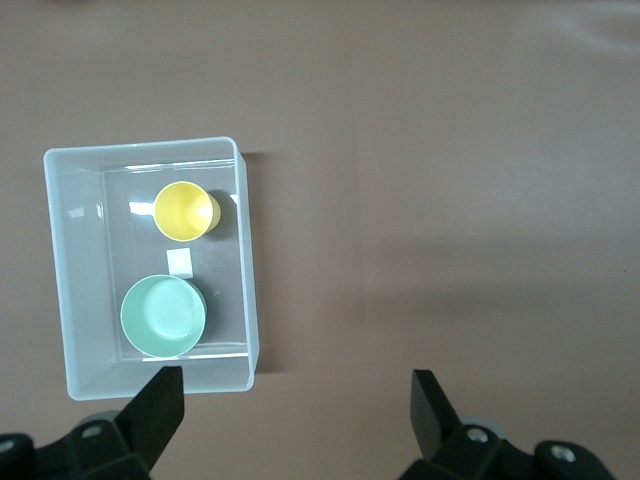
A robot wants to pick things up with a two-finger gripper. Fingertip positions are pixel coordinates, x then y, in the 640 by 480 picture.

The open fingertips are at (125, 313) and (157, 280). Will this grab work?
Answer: No

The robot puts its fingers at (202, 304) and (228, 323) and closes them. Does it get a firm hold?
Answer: No

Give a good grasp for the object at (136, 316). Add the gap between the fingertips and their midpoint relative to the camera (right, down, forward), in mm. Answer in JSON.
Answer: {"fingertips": [[134, 273], [148, 319]], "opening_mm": 71, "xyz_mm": [-269, 78, 571]}

